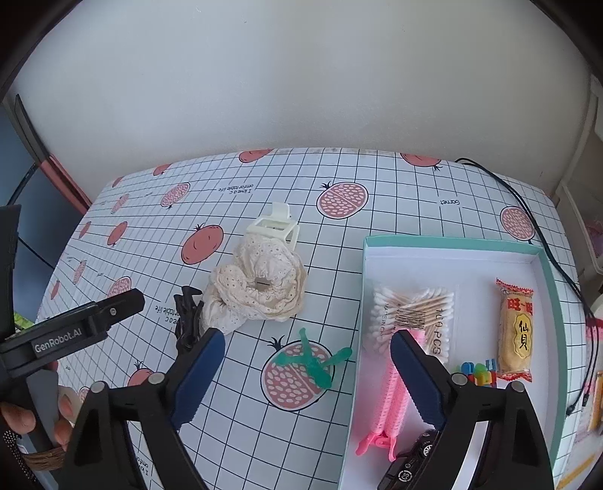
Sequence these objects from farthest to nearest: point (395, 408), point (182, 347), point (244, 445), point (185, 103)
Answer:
point (185, 103) → point (182, 347) → point (244, 445) → point (395, 408)

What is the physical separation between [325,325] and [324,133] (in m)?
0.373

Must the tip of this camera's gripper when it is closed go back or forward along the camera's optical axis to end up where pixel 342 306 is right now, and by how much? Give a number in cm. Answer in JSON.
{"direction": "forward", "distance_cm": 8.7}

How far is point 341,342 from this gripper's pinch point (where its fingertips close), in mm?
84

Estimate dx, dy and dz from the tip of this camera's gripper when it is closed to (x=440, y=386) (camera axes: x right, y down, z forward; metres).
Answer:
(0.046, 0.005, -0.068)

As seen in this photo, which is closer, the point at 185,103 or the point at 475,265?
the point at 475,265

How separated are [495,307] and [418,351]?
171 mm

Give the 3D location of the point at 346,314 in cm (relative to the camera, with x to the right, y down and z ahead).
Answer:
(4.0, 4.6, 21.2)

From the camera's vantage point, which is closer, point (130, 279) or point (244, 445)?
point (244, 445)

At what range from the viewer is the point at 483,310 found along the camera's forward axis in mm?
174

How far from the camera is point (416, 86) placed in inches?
10.38

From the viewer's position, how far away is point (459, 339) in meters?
0.169

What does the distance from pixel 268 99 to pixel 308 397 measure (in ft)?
1.596

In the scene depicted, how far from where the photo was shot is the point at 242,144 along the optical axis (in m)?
0.479

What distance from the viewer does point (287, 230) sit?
240 millimetres

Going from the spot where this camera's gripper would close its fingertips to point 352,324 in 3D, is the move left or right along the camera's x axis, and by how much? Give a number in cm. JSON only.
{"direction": "right", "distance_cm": 4.3}

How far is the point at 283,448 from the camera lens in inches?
6.15

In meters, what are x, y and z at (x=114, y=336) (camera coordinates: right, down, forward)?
(-0.289, 0.109, 0.253)

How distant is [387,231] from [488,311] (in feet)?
0.474

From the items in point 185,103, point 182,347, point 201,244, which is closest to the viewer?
point 182,347

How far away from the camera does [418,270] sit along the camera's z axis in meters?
0.210

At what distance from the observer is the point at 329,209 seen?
283 mm

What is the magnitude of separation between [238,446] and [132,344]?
0.659ft

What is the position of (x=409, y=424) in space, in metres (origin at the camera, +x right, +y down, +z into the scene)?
(0.088, 0.133, 0.144)

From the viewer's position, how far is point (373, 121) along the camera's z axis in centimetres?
35.3

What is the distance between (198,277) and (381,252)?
218 mm

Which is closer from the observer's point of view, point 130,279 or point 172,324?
point 172,324
